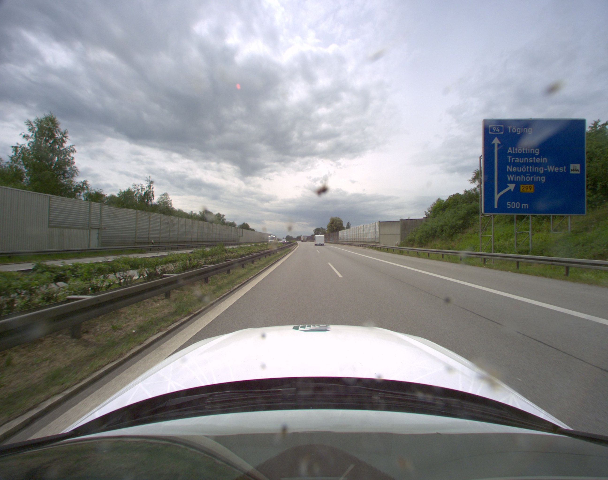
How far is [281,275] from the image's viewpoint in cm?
986

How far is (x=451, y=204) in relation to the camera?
31285mm

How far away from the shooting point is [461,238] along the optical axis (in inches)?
855

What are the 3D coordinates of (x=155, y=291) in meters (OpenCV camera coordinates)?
(-2.90, 1.00, 4.32)

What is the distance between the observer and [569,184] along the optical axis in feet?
44.5

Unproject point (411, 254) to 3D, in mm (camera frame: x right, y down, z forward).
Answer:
(10364, 1545, 22811)

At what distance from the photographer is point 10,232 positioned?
1452 cm

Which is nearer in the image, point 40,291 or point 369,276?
point 40,291

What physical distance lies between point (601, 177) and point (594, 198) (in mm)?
1255

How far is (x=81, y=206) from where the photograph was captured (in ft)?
61.9

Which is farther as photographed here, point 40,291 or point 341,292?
point 341,292

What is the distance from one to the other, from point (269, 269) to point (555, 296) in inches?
406

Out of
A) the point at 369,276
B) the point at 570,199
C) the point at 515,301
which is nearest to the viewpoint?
the point at 515,301

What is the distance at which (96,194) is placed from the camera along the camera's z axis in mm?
37380

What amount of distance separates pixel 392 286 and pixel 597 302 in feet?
14.6

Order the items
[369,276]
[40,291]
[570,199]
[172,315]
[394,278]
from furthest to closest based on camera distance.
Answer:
[570,199]
[369,276]
[394,278]
[172,315]
[40,291]

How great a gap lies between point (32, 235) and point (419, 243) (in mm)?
35047

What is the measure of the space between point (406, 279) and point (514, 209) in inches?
415

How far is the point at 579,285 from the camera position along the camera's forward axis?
23.1 ft

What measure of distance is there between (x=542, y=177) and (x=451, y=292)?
43.9 ft

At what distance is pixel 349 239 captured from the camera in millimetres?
59029

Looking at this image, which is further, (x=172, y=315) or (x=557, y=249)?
(x=557, y=249)

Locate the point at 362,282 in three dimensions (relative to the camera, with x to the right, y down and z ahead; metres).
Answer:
(1.98, 1.56, 8.29)
